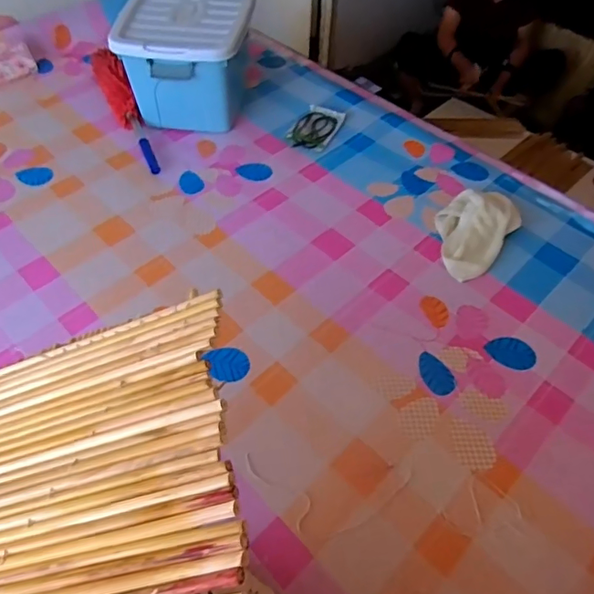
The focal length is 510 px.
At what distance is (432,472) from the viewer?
2.589 feet

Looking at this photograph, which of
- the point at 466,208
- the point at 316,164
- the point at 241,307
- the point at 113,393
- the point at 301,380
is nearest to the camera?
the point at 113,393

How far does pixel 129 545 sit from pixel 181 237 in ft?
2.621

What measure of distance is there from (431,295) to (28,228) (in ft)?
2.756

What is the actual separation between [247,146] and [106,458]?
992 mm

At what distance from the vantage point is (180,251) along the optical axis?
105.5cm

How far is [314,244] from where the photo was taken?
3.531 ft

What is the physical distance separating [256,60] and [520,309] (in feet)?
3.289

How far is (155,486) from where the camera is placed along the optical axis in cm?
35.9

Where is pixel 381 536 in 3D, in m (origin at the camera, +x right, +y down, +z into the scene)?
(0.123, 0.347, 0.737)

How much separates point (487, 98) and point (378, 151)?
1.196m

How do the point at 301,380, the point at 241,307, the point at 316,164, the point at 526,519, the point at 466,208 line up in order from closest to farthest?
the point at 526,519 < the point at 301,380 < the point at 241,307 < the point at 466,208 < the point at 316,164

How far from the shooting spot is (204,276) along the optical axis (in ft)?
3.328

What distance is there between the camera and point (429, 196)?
1.154m

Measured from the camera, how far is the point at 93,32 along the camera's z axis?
4.913 feet

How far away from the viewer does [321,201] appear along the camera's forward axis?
3.736 feet

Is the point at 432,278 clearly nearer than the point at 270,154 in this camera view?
Yes

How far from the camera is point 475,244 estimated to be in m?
1.044

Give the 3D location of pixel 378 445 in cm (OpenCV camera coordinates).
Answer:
(13.1, 24.0, 81.9)

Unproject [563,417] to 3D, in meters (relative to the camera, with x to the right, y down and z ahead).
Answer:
(0.447, 0.202, 0.848)

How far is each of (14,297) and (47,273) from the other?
0.252ft

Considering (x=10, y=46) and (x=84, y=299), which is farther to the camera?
(x=10, y=46)

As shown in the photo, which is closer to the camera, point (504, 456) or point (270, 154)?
point (504, 456)
